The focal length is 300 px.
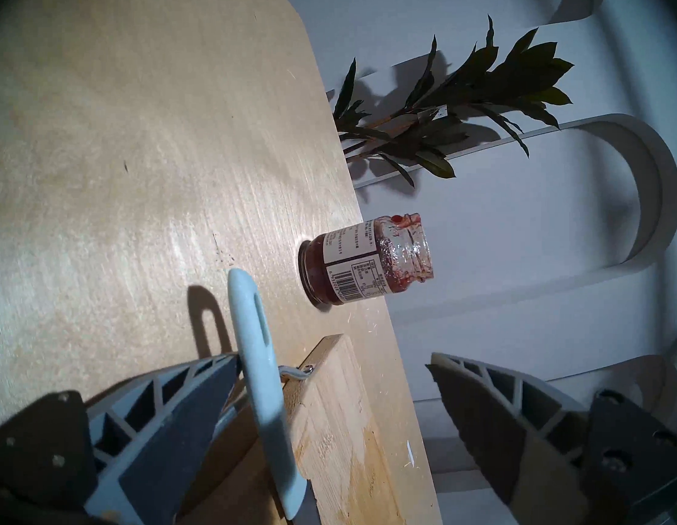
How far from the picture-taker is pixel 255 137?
207 mm

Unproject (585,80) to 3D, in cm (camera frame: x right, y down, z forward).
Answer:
(116.6, -87.2, 113.8)

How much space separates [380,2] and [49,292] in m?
2.05

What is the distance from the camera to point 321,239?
22.3cm

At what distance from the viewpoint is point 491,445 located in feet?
0.25

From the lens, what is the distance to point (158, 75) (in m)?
0.13

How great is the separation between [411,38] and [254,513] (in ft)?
6.38

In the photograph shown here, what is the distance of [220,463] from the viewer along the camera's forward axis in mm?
109

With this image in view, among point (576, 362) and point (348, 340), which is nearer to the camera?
point (348, 340)

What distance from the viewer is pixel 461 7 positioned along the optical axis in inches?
53.92

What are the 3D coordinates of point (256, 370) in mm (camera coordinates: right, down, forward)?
(-28, 36, 97)

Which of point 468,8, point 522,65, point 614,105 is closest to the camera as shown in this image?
point 522,65

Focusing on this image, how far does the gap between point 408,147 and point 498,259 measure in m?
0.82

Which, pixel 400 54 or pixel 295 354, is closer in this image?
pixel 295 354

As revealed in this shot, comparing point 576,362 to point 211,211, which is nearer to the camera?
point 211,211

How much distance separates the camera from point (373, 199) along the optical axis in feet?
5.68

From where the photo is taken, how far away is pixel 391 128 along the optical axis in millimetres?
1383

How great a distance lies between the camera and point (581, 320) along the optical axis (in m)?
1.36

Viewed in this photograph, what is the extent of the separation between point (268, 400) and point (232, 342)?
4.9 cm

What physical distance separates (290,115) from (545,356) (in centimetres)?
176.0

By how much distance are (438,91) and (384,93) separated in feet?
1.07

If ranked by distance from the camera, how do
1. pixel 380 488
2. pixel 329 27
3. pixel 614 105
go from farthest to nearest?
pixel 329 27 → pixel 614 105 → pixel 380 488

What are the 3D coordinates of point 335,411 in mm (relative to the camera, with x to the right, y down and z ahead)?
(-2, 93, 178)
